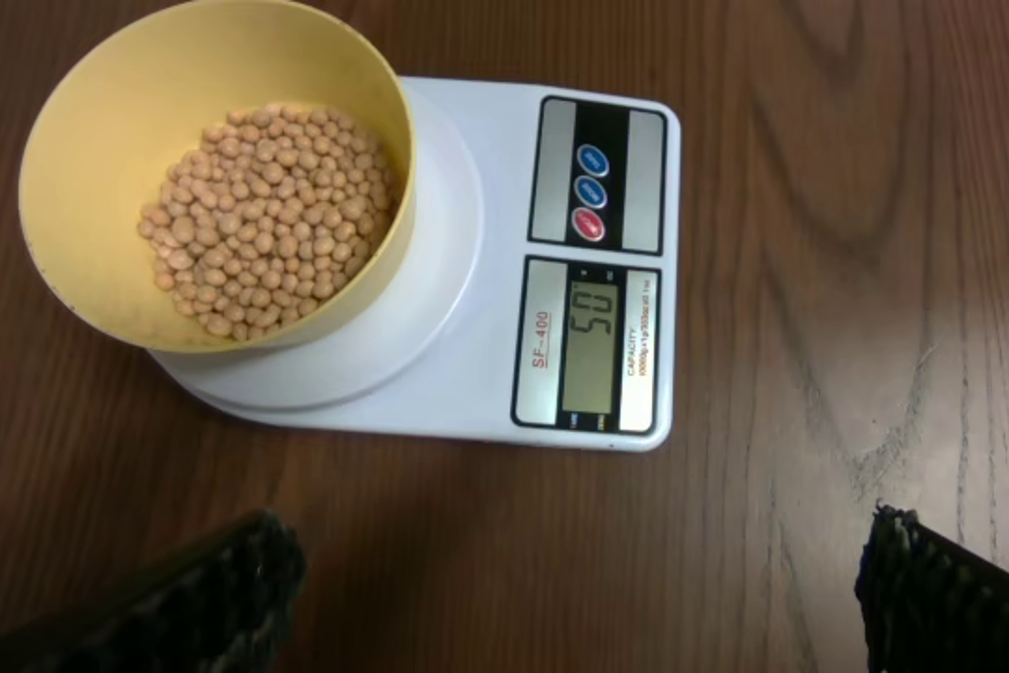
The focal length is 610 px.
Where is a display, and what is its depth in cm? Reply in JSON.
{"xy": [591, 296], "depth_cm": 24.4}
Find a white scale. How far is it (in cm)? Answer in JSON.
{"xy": [509, 346], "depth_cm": 23.5}
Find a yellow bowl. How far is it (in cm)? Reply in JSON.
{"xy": [213, 57], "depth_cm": 21.0}
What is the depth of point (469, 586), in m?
0.24
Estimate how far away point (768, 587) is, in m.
0.24
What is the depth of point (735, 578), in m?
0.24
